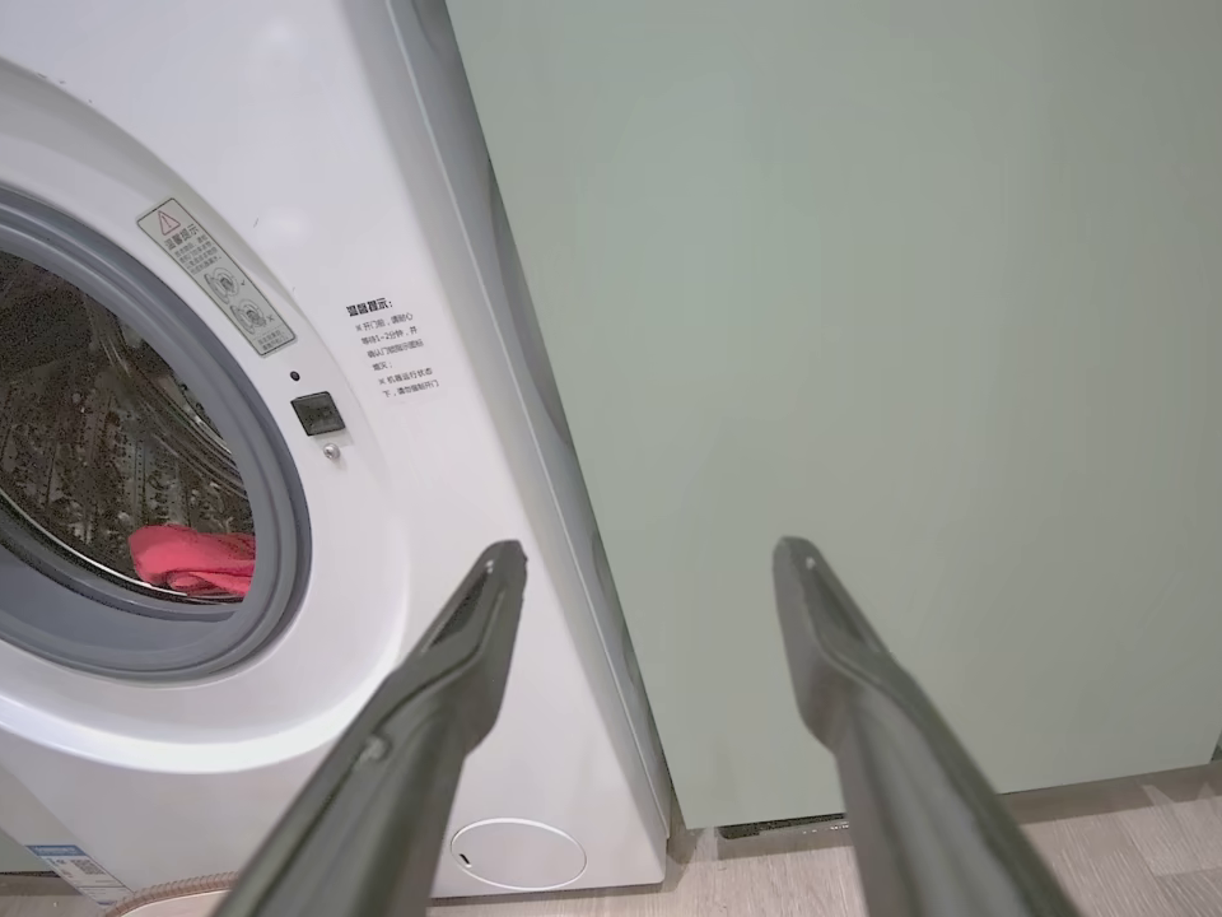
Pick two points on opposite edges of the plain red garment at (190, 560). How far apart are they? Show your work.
Real span: about 5.3 cm
Edge pixels: (186, 594), (194, 531)
Span in the image = sqrt((194 - 186)^2 + (594 - 531)^2) = 64 px
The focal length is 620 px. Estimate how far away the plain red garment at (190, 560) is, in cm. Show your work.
Distance from the camera = focal length * real span / span in the image = 620 * 5.3 / 64 = 51.3 cm
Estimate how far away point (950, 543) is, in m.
0.38
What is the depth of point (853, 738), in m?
0.07
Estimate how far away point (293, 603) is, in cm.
42.5
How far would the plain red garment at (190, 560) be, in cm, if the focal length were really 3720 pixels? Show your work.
Distance from the camera = focal length * real span / span in the image = 3720 * 5.3 / 64 = 308.1 cm
